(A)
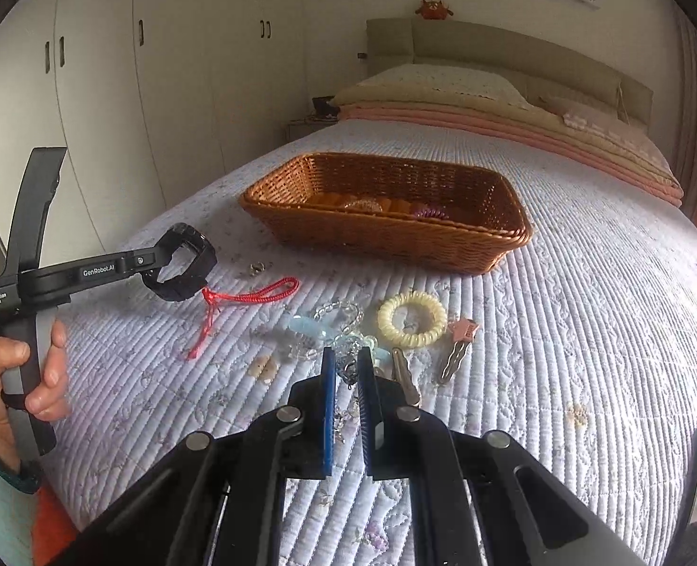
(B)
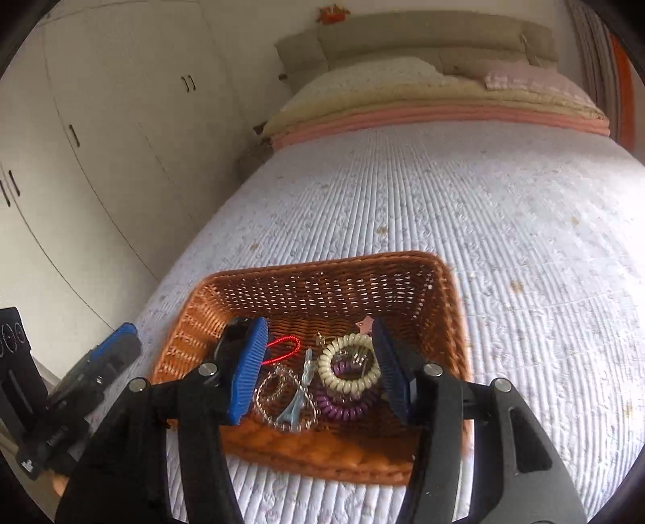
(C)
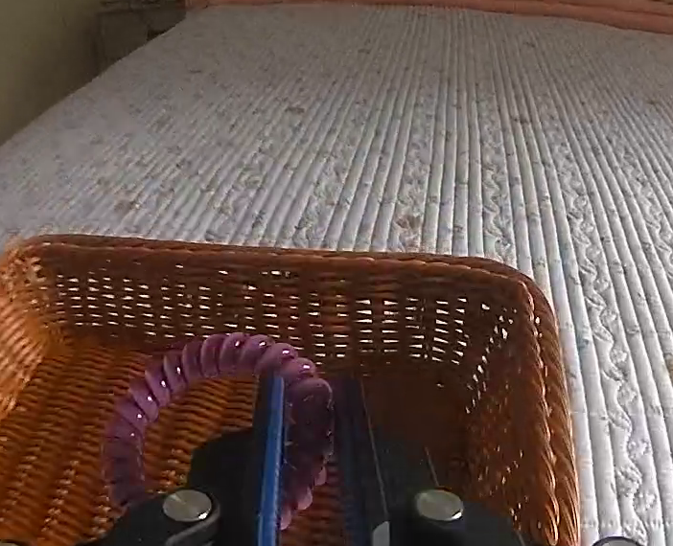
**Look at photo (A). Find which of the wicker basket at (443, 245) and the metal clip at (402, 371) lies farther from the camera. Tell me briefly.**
Farther: the wicker basket

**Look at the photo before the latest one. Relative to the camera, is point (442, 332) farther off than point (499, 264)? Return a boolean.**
false

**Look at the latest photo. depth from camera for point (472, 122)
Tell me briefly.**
It's 55.5 cm away.

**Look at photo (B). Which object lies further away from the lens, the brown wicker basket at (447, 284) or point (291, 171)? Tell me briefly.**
point (291, 171)

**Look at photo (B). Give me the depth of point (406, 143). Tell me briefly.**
Looks like 63.1 cm.

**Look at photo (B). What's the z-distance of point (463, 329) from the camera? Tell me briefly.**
Depth: 15.0 cm.

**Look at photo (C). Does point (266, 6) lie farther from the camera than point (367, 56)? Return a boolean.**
true

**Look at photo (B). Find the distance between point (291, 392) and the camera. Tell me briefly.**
19.7 cm.

